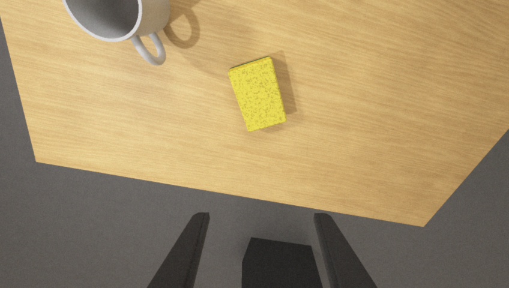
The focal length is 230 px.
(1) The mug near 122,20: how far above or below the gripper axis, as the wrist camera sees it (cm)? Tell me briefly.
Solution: Should be 6.5 centimeters up.
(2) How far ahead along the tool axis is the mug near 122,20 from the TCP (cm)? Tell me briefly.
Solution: Around 27.1 centimeters forward.
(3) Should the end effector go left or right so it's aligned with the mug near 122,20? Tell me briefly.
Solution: My answer: left.
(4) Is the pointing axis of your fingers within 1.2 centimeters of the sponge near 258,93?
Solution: No
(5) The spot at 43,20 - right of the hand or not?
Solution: No
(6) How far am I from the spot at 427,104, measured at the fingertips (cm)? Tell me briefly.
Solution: The gap is 41.2 centimeters.
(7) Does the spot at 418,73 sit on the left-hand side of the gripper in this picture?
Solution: No
